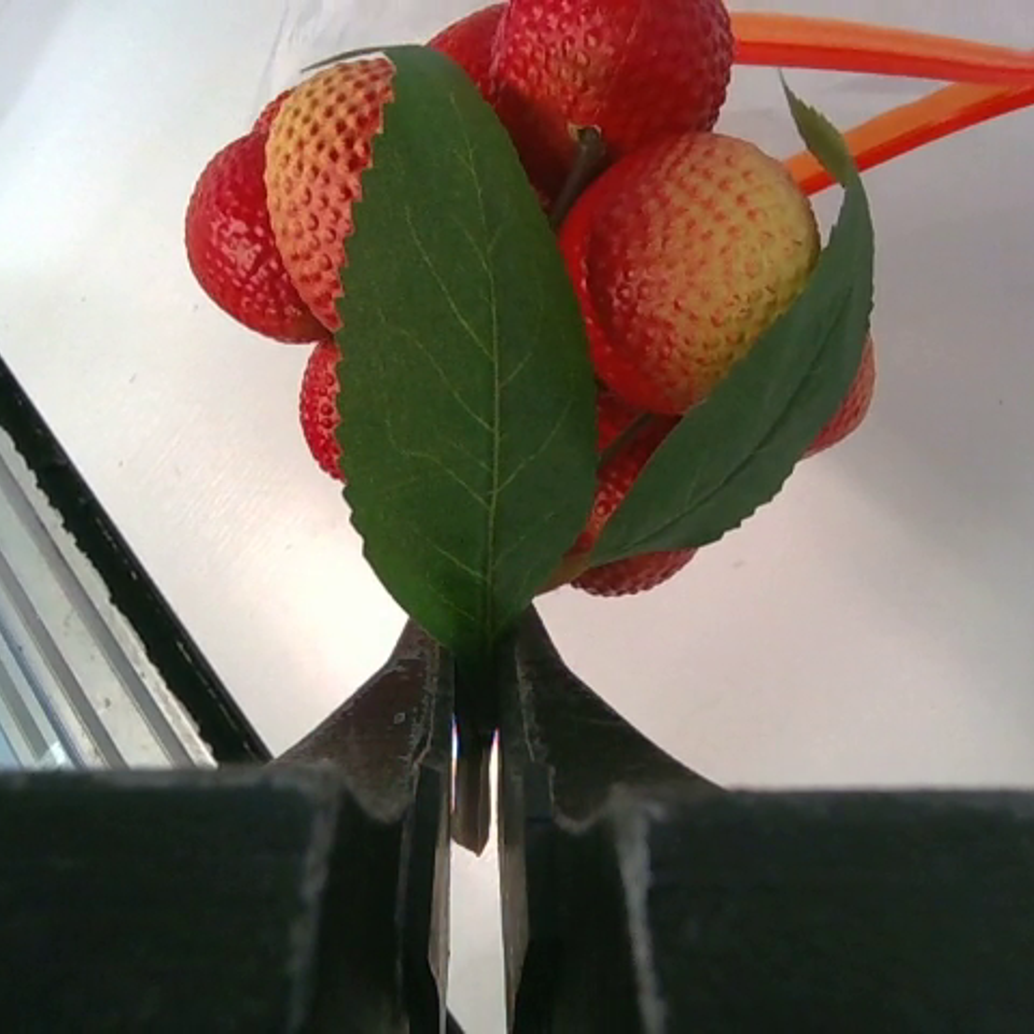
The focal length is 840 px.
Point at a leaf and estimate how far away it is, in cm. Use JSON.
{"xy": [466, 371], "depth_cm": 10.7}
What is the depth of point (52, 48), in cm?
47.3
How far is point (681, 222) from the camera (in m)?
0.116
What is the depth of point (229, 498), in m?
0.368
